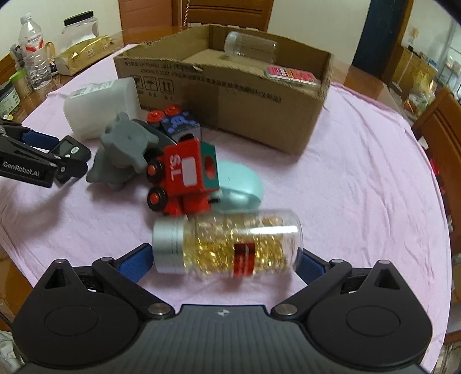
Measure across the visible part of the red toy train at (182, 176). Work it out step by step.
Physical size ≈ 5.1 cm
Edges: (149, 180), (217, 173)
Size in pixels = √((217 - 149)² + (180 - 173)²) = 68 px
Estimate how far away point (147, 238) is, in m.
0.163
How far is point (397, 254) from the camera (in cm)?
15.8
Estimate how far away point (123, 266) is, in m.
0.095
